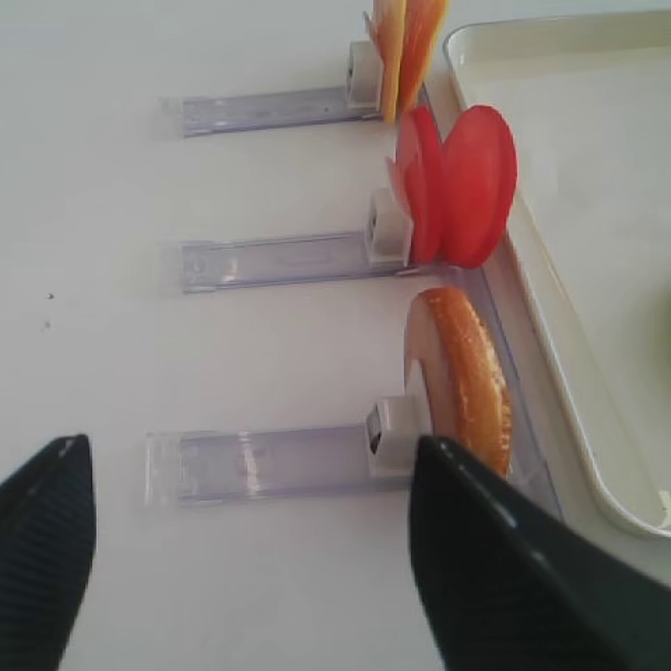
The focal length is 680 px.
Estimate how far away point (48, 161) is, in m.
0.471
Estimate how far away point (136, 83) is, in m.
0.516
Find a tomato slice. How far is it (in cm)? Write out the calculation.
Pixel: (478, 147)
Endpoints: (478, 265), (480, 107)
Size in the image = sqrt((480 - 478)^2 + (265 - 107)^2) = 158 px
Actual size ≈ 7.9 cm
Depth = focal length * actual size / size in the image = 680 * 7.9 / 158 = 34.0 cm
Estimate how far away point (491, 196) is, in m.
0.329
